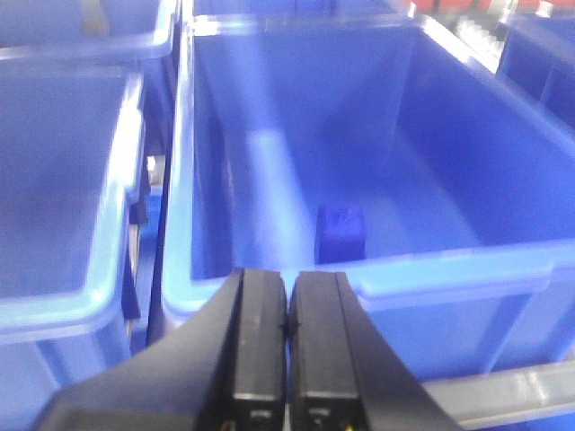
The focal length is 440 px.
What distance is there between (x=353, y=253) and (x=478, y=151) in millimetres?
203

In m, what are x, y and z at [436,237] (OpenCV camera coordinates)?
(0.188, 0.048, 0.528)

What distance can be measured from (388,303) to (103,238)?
189 millimetres

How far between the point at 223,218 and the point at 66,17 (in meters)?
0.517

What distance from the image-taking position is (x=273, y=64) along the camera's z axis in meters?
0.657

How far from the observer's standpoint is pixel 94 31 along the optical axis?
77.5cm

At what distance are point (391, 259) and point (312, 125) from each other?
0.296 meters

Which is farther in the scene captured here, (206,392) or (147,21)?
(147,21)

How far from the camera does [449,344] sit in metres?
0.339

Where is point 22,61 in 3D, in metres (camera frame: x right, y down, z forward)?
(-0.283, -0.151, 0.499)

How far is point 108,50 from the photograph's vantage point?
1.680 feet

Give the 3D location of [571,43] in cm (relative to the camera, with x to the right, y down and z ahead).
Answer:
(45.2, -23.5, 68.6)

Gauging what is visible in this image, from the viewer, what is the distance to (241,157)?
0.667 meters

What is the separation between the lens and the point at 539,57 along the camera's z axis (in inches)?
23.93

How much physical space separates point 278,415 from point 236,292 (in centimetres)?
3.2

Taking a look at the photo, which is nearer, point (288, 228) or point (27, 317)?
point (27, 317)

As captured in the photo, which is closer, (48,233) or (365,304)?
(365,304)

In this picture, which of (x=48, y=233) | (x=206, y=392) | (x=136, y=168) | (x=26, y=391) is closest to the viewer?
(x=206, y=392)

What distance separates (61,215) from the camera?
559mm

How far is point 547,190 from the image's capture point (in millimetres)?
413

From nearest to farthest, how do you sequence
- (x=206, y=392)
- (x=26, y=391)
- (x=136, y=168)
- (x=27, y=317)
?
(x=206, y=392), (x=27, y=317), (x=26, y=391), (x=136, y=168)

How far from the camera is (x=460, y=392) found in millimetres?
380

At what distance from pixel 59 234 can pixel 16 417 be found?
257 millimetres
